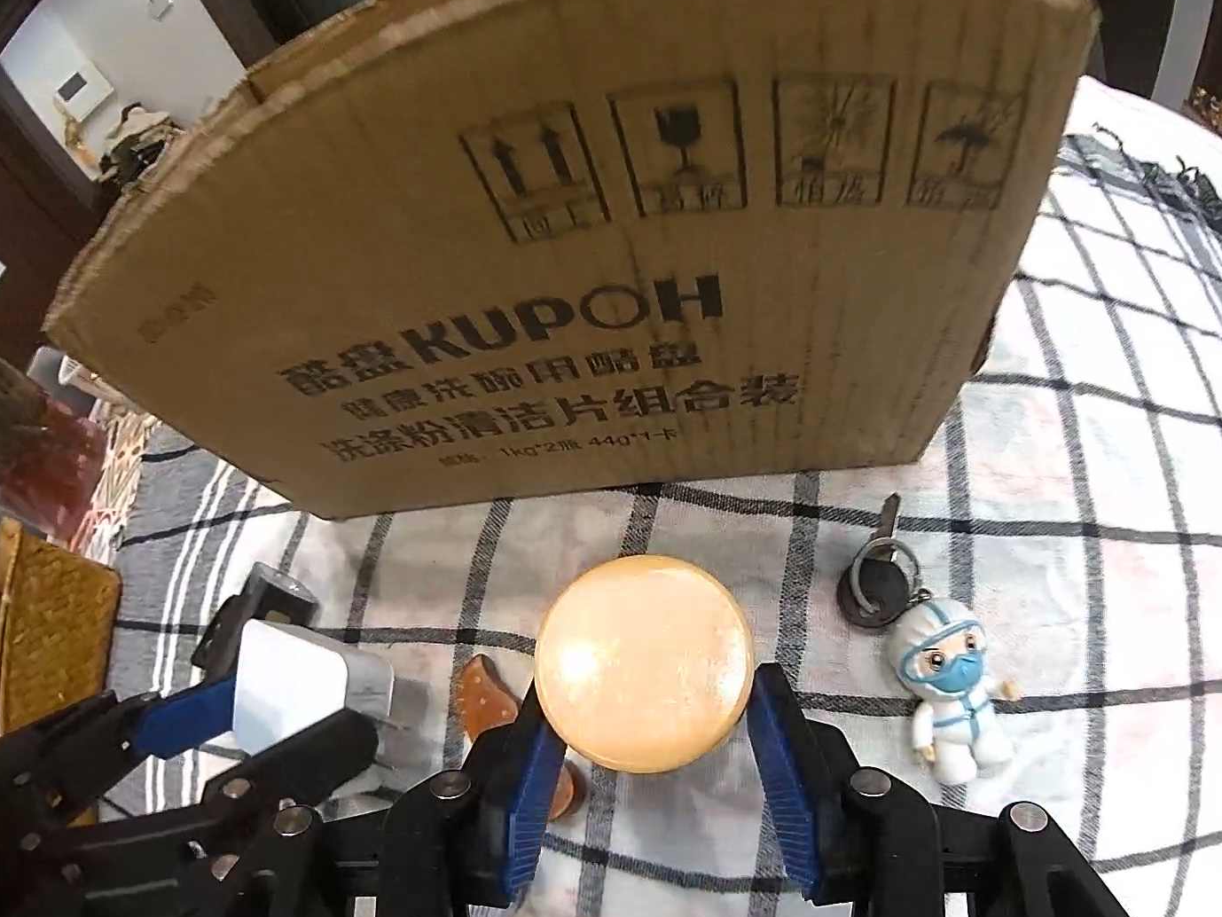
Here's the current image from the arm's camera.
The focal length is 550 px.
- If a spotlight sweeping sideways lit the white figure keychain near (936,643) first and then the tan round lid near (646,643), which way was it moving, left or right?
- Left
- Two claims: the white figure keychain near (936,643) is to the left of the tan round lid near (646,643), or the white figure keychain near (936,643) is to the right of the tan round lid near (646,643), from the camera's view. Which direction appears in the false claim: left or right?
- Left
